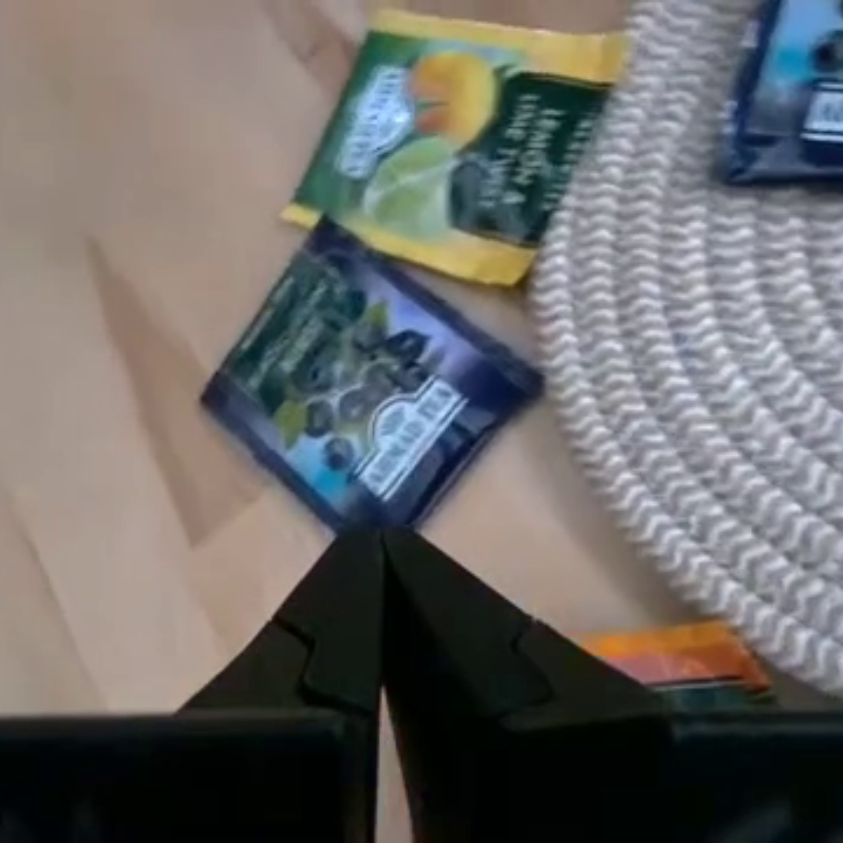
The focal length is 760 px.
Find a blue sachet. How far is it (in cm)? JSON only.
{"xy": [366, 389], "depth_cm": 20.0}
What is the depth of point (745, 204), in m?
0.17
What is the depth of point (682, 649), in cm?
16.0
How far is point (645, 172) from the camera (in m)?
0.18
